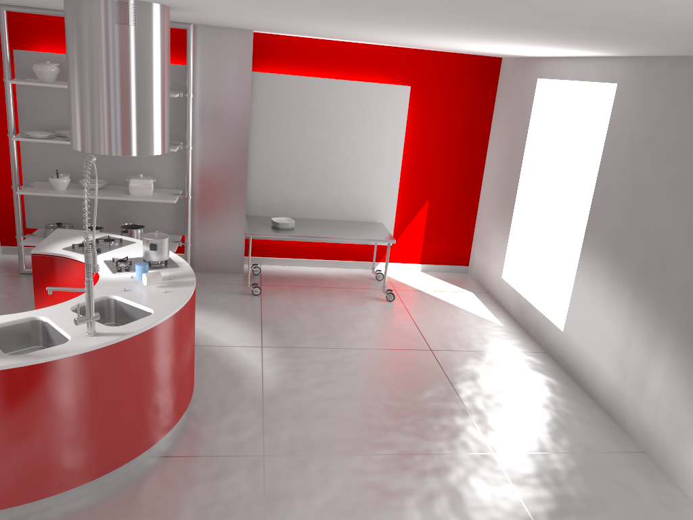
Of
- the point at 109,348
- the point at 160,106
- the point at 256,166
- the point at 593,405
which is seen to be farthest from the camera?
the point at 256,166

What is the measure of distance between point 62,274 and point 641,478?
13.7ft

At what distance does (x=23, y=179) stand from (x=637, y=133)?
579cm

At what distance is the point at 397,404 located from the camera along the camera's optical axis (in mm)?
4436

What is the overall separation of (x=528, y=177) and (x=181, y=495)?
15.2ft

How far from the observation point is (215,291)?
6240 mm

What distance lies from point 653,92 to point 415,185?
325 cm

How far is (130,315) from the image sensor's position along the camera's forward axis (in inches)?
143

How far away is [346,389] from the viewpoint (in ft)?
15.0

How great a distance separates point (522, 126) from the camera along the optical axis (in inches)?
246

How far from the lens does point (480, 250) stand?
7240 mm

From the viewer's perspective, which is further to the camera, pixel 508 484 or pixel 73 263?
pixel 73 263

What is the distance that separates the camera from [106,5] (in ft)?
11.8

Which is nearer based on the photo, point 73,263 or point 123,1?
point 123,1

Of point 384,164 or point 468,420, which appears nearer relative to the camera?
point 468,420

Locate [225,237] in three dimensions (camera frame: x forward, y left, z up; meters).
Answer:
(6.66, 1.34, 0.24)

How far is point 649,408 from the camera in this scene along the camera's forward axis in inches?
162

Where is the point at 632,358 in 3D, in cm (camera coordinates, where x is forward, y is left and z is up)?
(431, -205, -71)

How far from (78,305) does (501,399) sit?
3.14 metres

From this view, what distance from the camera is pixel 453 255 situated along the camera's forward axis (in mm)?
7514

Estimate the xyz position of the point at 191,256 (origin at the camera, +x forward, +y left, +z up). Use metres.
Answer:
(6.67, 1.72, 0.03)

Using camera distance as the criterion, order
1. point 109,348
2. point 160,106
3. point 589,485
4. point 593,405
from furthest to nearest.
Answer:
point 593,405 > point 160,106 > point 589,485 > point 109,348

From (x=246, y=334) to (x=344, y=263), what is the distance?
2.25 metres
